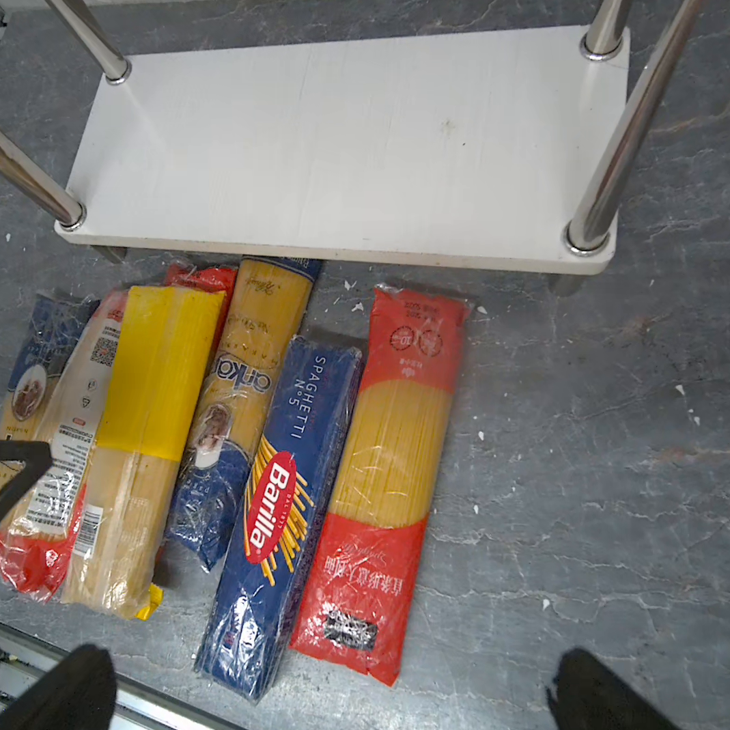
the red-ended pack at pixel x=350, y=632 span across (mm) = 75
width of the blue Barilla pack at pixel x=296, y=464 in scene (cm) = 6
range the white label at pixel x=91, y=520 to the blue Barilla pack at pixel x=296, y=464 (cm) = 17
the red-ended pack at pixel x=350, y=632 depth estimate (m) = 0.34
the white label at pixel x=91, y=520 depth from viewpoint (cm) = 37
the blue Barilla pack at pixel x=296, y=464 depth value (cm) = 37
